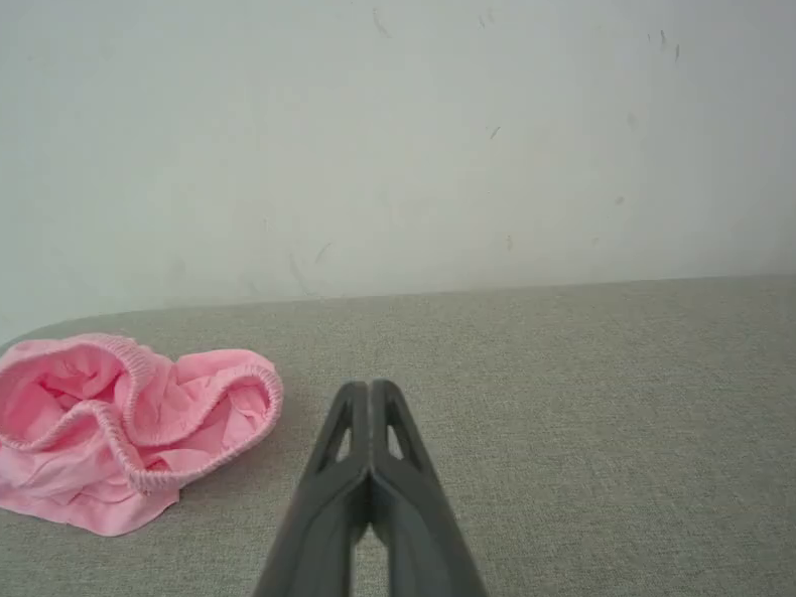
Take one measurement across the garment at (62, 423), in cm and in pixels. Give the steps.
Real size ≈ 10.1 cm
Edge pixels: (58, 523), (66, 339)
Apparent size = sqrt((66 - 58)^2 + (523 - 339)^2) = 184 px
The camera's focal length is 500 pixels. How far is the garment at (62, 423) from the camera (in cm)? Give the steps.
Depth = focal length * real size / apparent size = 500 * 10.1 / 184 = 27.4 cm
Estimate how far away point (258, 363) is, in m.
0.296
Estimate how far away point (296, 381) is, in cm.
35.9
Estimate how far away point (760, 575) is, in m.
0.221
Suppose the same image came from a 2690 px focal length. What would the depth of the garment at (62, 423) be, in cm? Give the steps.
Depth = focal length * real size / apparent size = 2690 * 10.1 / 184 = 147.7 cm
